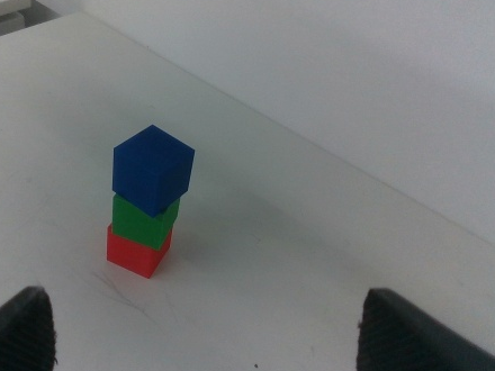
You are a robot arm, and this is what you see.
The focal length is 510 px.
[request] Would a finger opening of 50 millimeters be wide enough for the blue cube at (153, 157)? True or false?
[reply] False
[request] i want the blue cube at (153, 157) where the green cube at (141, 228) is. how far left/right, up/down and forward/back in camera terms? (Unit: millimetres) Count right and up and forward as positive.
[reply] -14, -64, +49
